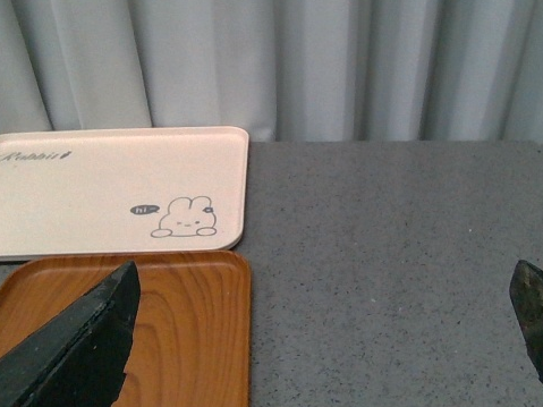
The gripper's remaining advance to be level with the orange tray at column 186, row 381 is 12.9 cm.
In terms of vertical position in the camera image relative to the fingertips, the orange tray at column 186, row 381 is further down.
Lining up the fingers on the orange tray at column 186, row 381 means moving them 7.6 cm to the left and 22.6 cm down.
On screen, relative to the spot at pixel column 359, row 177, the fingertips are lower.
